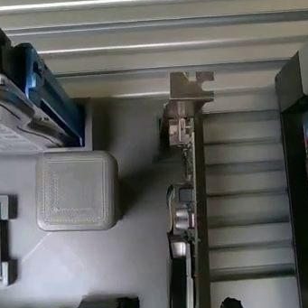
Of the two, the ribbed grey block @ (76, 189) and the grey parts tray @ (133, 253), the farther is the grey parts tray.
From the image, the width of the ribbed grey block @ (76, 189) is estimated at 3 centimetres.
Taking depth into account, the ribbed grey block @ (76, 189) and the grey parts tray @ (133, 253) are 15 centimetres apart.
